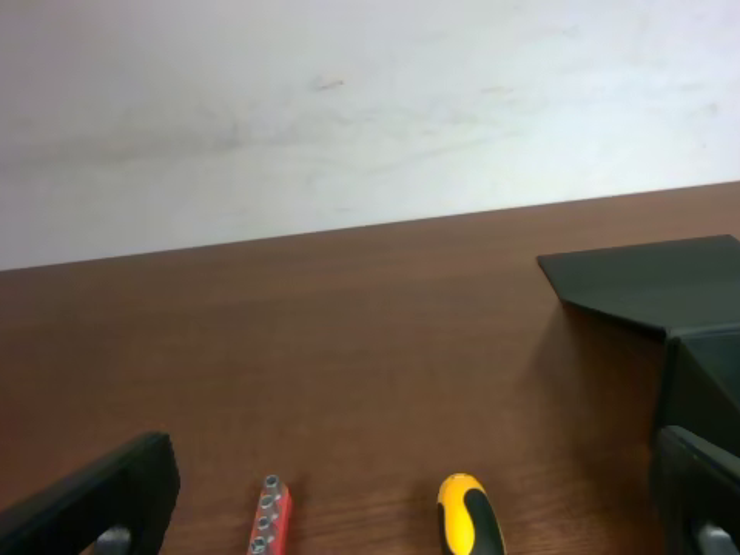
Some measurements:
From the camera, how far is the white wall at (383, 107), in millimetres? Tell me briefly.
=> The z-distance from the camera to the white wall at (383, 107) is 573 mm.
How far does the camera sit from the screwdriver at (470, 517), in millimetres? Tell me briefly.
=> The range from the camera to the screwdriver at (470, 517) is 235 mm.
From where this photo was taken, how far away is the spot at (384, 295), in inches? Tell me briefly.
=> From the viewpoint of this photo, the spot at (384, 295) is 19.2 in away.
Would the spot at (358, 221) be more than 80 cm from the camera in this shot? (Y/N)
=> N.
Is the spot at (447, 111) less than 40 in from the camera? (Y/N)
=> Y.
